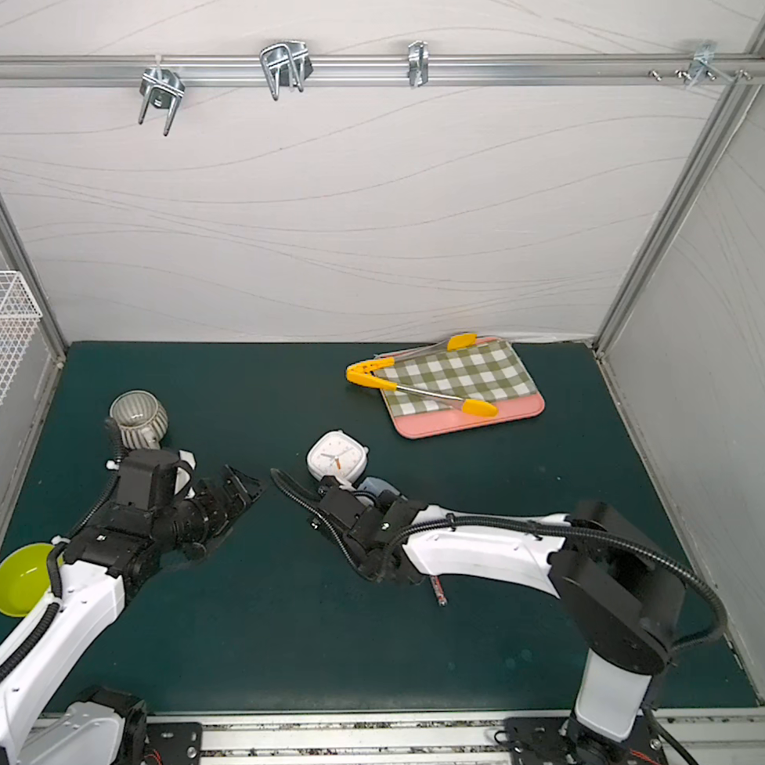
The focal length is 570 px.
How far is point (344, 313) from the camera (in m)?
1.212
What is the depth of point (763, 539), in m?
0.669
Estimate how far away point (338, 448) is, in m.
1.026
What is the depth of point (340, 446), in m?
1.027
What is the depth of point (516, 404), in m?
1.132
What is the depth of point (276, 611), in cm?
87.3
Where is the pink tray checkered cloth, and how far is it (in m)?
(438, 390), 1.158 m
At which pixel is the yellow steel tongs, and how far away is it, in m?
(363, 373), 1.157 m
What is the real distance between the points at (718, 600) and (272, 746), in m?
0.700
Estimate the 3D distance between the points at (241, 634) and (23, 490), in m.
0.476
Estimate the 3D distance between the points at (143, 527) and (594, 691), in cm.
50.9
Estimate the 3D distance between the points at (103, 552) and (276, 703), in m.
0.376
